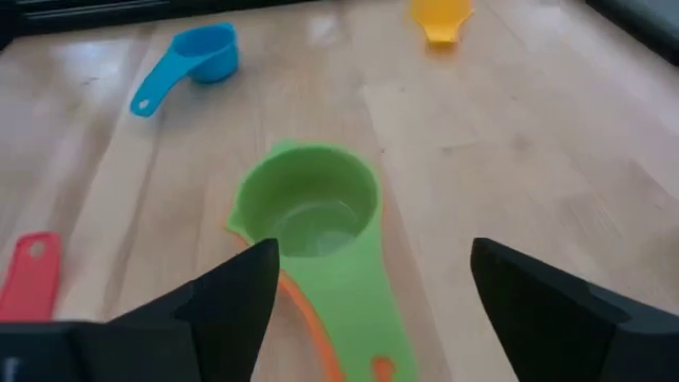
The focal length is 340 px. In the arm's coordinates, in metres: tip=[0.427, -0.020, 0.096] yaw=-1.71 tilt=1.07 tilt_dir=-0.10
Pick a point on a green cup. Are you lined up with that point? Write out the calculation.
Green cup: pixel (308, 207)
Going straight down, the gripper lands at: (374, 321)
Offset right in the picture ≈ -0.038 m
Offset up in the picture ≈ 0.085 m
Picture right, in the arm's axes = (cos(yaw), sin(yaw)) = (cos(-1.71), sin(-1.71)) = (-0.139, -0.990)
Picture up, in the arm's axes = (-sin(yaw), cos(yaw)) = (0.990, -0.139)
Move = offset right × picture right + offset up × picture up = -0.038 × (-0.139, -0.990) + 0.085 × (0.990, -0.139) = (0.089, 0.026) m
Target = tip + move = (0.427, -0.020) + (0.089, 0.026) = (0.516, 0.006) m
Length of the move = √(0.089² + 0.026²) = 0.093 m
Lined up (within 0.02 m)? 0.093 ≥ 0.02, so no
